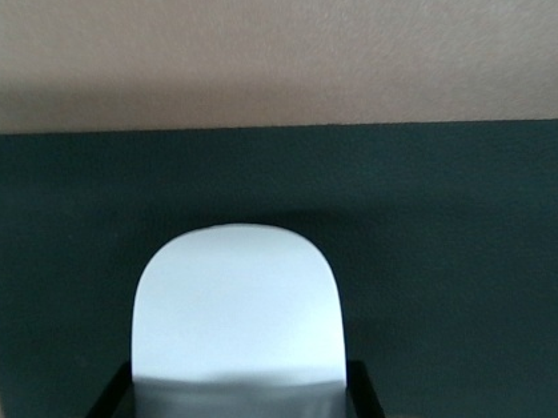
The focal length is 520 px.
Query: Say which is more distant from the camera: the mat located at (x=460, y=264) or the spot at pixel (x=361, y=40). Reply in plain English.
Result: That would be the mat located at (x=460, y=264).
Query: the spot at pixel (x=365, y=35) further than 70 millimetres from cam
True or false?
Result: True.
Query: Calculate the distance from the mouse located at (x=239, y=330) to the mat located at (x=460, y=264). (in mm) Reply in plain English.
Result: 83 millimetres
